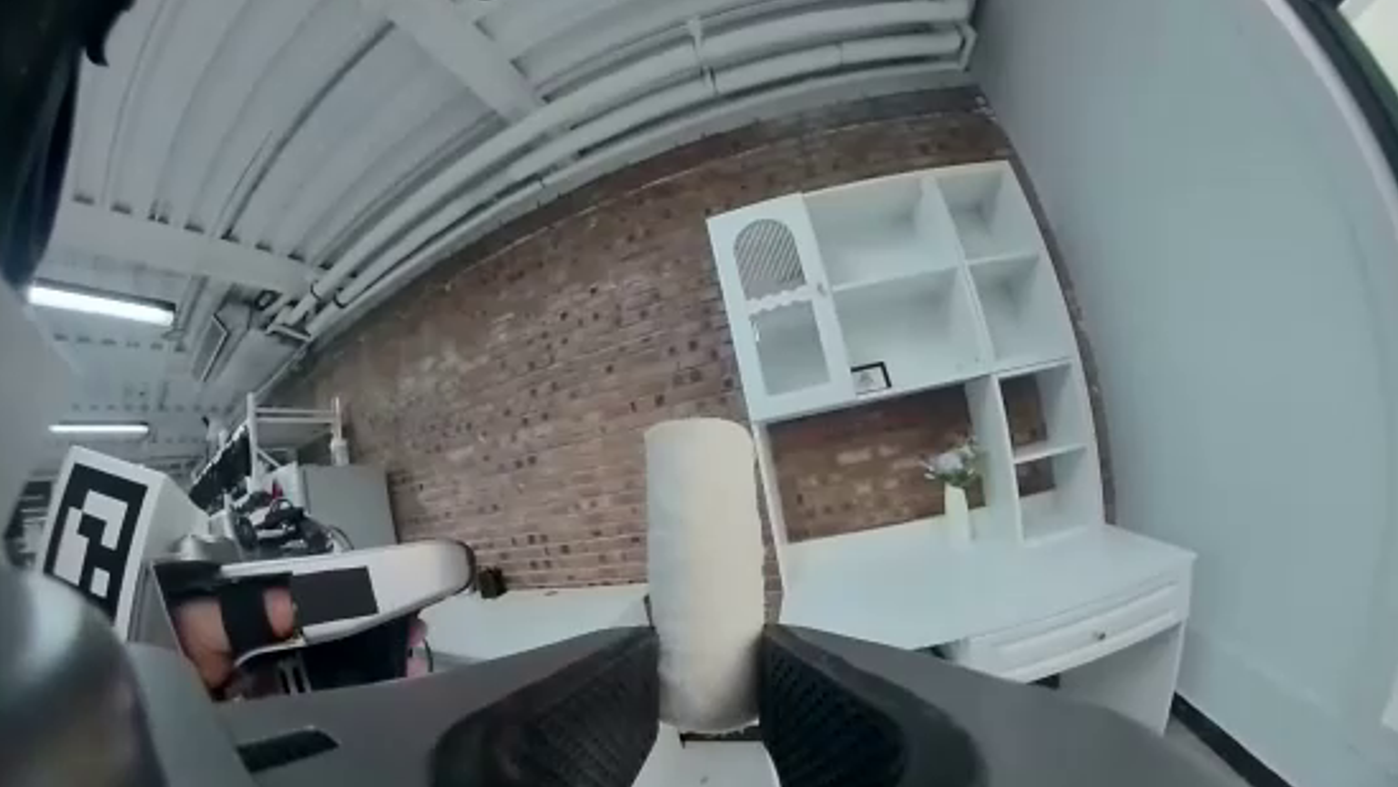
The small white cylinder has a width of three centimetres.
